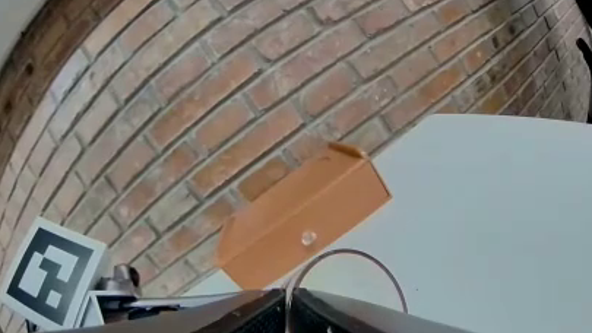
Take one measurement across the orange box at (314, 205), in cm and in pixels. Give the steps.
True size ≈ 23.7 cm
Opposite edges: (225, 272), (371, 164)
Size in the image = √((371 − 225)² + (272 − 164)²) = 182 px
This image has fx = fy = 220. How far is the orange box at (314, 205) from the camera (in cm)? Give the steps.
Depth = focal length × true size ÷ size in the image = 220 × 23.7 ÷ 182 = 28.6 cm
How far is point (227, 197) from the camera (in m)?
0.41
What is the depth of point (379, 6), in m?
0.34
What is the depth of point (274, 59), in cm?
35.0
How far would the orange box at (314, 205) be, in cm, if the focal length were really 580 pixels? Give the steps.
Depth = focal length × true size ÷ size in the image = 580 × 23.7 ÷ 182 = 75.5 cm
